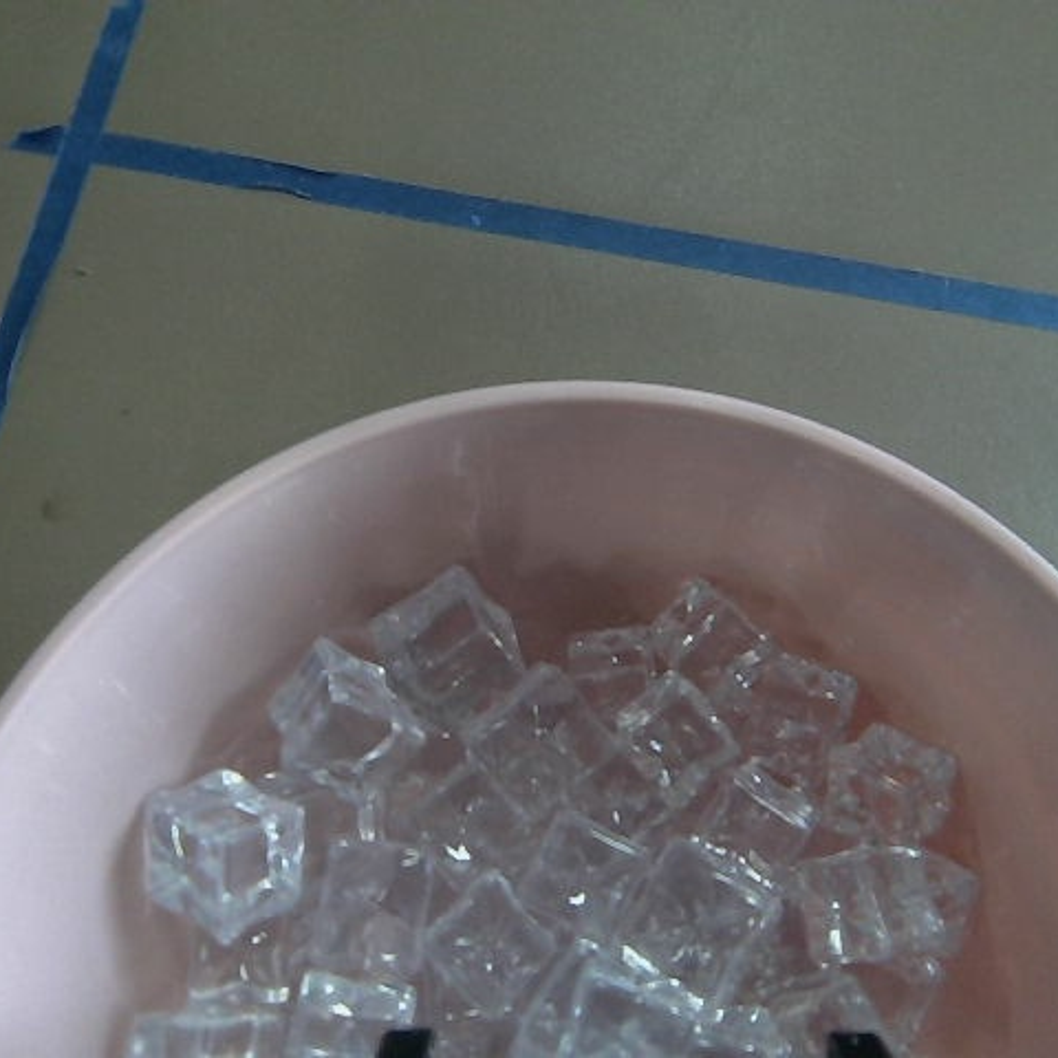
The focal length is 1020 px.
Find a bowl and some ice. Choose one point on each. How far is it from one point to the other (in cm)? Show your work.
Bowl: pixel (580, 497), depth ≈ 18.9 cm
Ice: pixel (223, 843), depth ≈ 19.5 cm
Gap in the image plane ≈ 9.5 cm
Depth gap = 19.5 − 18.9 = 0.6 cm
Total distance = √(gap in the image plane² + depth gap²) = √(9.5² + 0.6²) = 9.5 cm
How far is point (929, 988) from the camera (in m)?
0.200
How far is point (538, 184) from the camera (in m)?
0.279
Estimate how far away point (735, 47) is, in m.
0.289
